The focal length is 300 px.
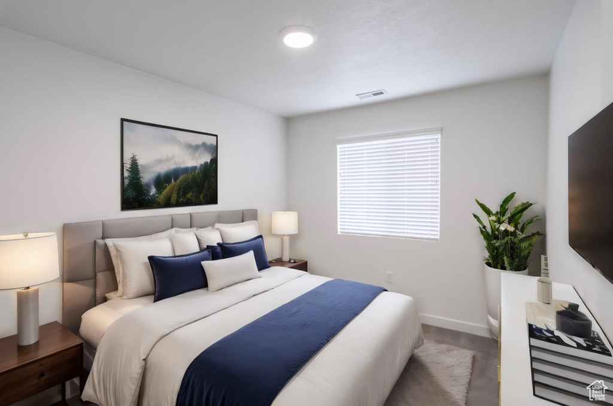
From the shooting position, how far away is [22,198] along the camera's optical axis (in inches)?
87.0

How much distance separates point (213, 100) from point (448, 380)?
3.68 metres

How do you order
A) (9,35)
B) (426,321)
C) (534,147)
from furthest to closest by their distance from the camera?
(426,321)
(534,147)
(9,35)

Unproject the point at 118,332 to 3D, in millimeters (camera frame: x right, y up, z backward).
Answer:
(-1270, -873, -2057)

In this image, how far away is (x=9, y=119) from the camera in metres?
2.14

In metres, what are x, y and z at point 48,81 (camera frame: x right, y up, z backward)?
(-1.97, 0.93, -2.33)

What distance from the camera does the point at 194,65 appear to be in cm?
274

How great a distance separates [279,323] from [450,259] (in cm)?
231

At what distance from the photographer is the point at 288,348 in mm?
1792

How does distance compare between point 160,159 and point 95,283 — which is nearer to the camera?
point 95,283

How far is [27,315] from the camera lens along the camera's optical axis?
199cm

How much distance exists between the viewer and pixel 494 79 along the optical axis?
3.09 meters

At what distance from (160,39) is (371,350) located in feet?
8.71

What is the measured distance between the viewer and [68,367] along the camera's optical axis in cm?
202

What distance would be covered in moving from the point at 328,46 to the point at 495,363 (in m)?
3.11

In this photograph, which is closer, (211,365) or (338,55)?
(211,365)

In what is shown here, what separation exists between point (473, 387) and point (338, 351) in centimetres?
143

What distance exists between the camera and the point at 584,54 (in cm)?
163

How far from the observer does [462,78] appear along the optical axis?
10.0 ft

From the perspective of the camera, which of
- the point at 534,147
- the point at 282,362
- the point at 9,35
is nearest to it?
the point at 282,362

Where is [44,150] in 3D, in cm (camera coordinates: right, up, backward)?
(-200, 40, -232)

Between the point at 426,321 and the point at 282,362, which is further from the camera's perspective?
the point at 426,321

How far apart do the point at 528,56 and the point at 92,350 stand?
13.9ft
